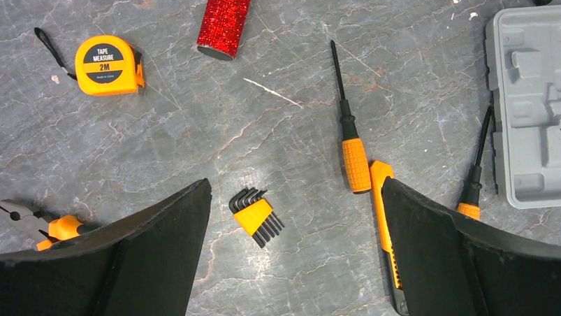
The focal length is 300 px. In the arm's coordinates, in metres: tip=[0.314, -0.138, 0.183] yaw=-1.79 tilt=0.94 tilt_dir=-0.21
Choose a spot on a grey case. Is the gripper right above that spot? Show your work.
Grey case: at (537, 36)
Where the gripper would land: (298, 176)
Error right in the image ≈ 0.256 m
Error up in the image ≈ 0.149 m
Image right, in the arm's axes = (cos(yaw), sin(yaw)) = (cos(-1.79), sin(-1.79)) = (-0.217, -0.976)
Image up, in the arm's axes = (-sin(yaw), cos(yaw)) = (0.976, -0.217)
Move = error right · image right + error up · image up = 0.256 · (-0.217, -0.976) + 0.149 · (0.976, -0.217) = (0.090, -0.282) m
New position = tip + move = (0.314, -0.138) + (0.090, -0.282) = (0.404, -0.420) m
Distance to move = √(0.090² + (-0.282)²) = 0.296 m
Lined up (within 0.02 m)? 0.296 ≥ 0.02, so no
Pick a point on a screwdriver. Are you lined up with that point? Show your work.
Screwdriver: at (354, 154)
Where the gripper would land: (298, 176)
Error right in the image ≈ 0.056 m
Error up in the image ≈ 0.022 m
Image right, in the arm's axes = (cos(yaw), sin(yaw)) = (cos(-1.79), sin(-1.79)) = (-0.217, -0.976)
Image up, in the arm's axes = (-sin(yaw), cos(yaw)) = (0.976, -0.217)
Move = error right · image right + error up · image up = 0.056 · (-0.217, -0.976) + 0.022 · (0.976, -0.217) = (0.009, -0.059) m
New position = tip + move = (0.314, -0.138) + (0.009, -0.059) = (0.323, -0.197) m
Distance to move = √(0.009² + (-0.059)²) = 0.060 m
Lined up (within 0.02 m)? 0.060 ≥ 0.02, so no
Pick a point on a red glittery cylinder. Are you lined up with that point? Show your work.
Red glittery cylinder: at (214, 36)
Where the gripper would land: (298, 176)
Error right in the image ≈ -0.079 m
Error up in the image ≈ 0.132 m
Image right, in the arm's axes = (cos(yaw), sin(yaw)) = (cos(-1.79), sin(-1.79)) = (-0.217, -0.976)
Image up, in the arm's axes = (-sin(yaw), cos(yaw)) = (0.976, -0.217)
Move = error right · image right + error up · image up = -0.079 · (-0.217, -0.976) + 0.132 · (0.976, -0.217) = (0.146, 0.048) m
New position = tip + move = (0.314, -0.138) + (0.146, 0.048) = (0.460, -0.090) m
Distance to move = √(0.146² + 0.048²) = 0.154 m
Lined up (within 0.02 m)? 0.154 ≥ 0.02, so no
